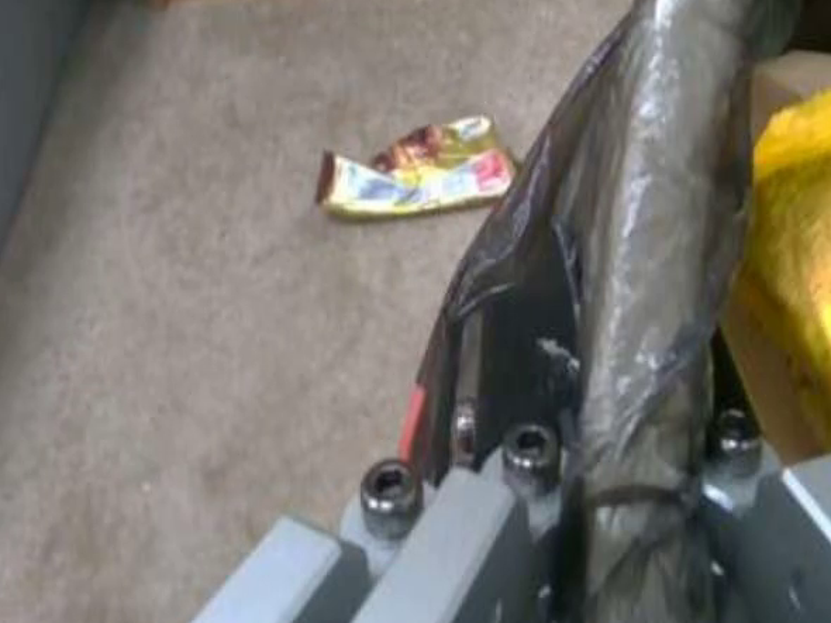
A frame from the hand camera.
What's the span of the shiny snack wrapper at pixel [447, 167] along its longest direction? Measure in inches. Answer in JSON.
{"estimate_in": 7.4}

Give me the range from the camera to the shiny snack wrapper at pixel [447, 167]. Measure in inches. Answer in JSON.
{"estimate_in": 26.7}

